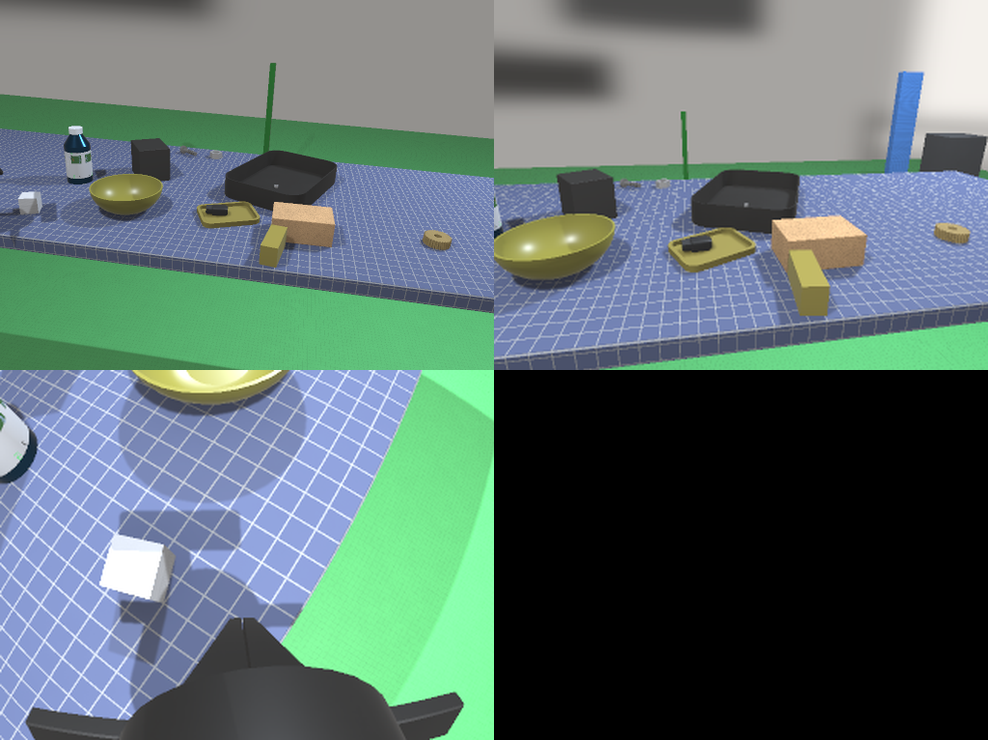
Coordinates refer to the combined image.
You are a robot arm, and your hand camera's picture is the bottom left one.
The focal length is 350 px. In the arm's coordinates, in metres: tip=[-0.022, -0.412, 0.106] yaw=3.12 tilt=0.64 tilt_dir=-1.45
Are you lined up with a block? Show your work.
Block: pixel (138, 568)
Going straight down, the gripper lands at: (246, 624)
Error right in the picture ≈ -0.064 m
Error up in the picture ≈ 0.034 m
Picture right, in the arm's axes = (cos(yaw), sin(yaw)) = (cos(3.12), sin(3.12)) = (-1.000, 0.022)
Picture up, in the arm's axes = (-sin(yaw), cos(yaw)) = (-0.022, -1.000)
Move = error right × picture right + error up × picture up = -0.064 × (-1.000, 0.022) + 0.034 × (-0.022, -1.000) = (0.063, -0.035) m
Target = tip + move = (-0.022, -0.412) + (0.063, -0.035) = (0.041, -0.447) m
Distance to move = √(0.063² + (-0.035)²) = 0.072 m
Lined up (within 0.02 m)? 0.072 ≥ 0.02, so no
